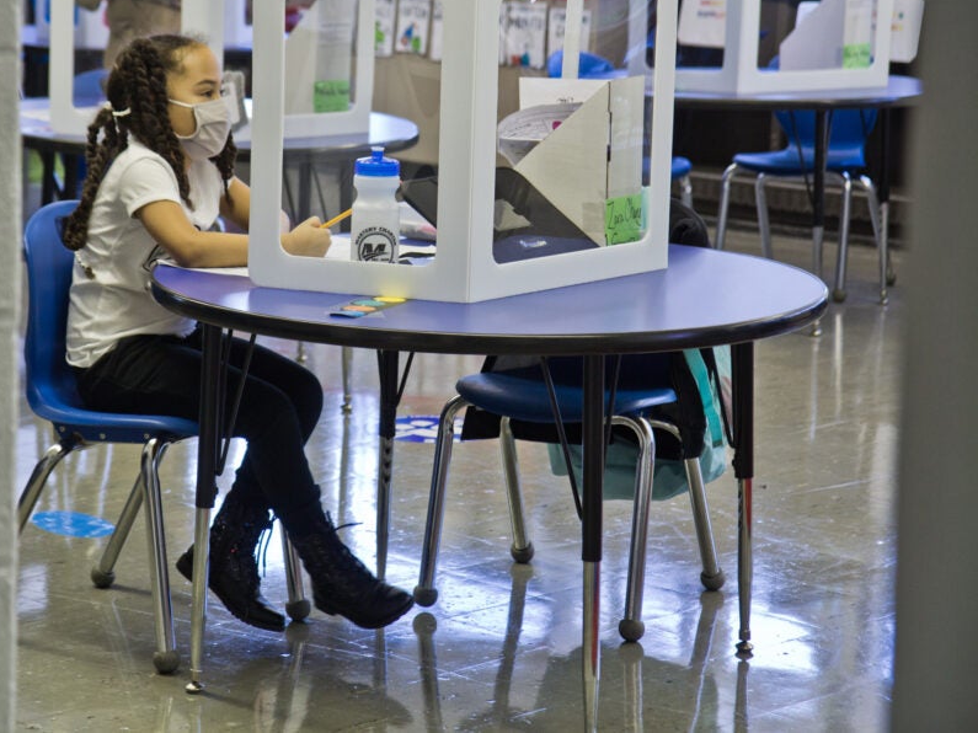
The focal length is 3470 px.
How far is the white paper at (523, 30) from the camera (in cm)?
653.7
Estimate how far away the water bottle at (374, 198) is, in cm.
531.2
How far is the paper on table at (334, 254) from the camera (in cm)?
550.4
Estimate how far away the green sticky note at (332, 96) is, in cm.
876.6
